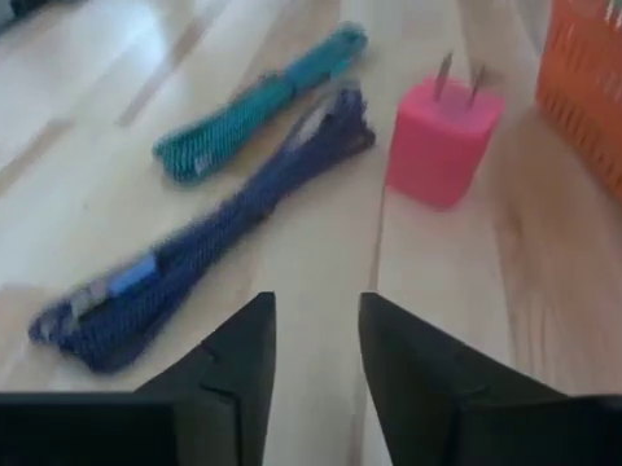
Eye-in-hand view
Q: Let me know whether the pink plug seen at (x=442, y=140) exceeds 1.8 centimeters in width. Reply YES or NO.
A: YES.
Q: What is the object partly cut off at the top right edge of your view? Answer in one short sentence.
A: It is an orange object with a perforated side, perhaps a plastic basket.
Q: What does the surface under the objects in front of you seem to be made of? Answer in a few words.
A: Light-coloured wood
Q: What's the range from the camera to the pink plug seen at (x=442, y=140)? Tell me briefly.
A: It's roughly 15.8 centimeters from the lens.
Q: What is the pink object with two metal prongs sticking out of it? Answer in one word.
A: Plug
